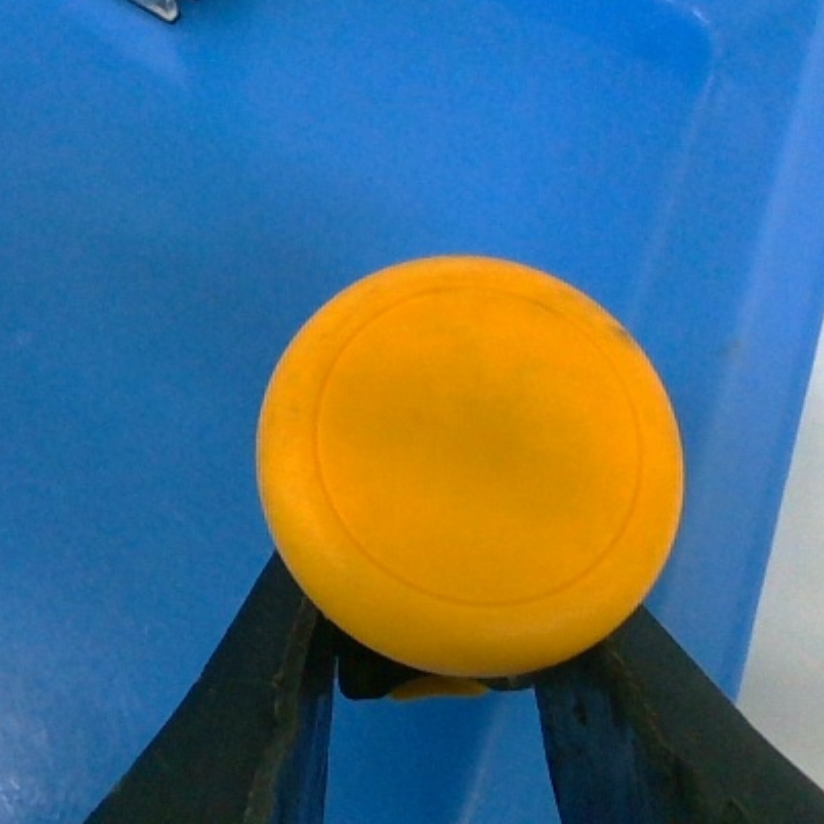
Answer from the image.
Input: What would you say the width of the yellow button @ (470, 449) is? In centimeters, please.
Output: Approximately 3.9cm.
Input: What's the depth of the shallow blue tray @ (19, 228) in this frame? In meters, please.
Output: Approximately 0.163m.
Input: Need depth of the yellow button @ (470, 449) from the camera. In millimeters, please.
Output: Approximately 73mm.
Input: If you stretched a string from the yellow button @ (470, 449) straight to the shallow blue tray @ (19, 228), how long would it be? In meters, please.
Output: Approximately 0.124m.
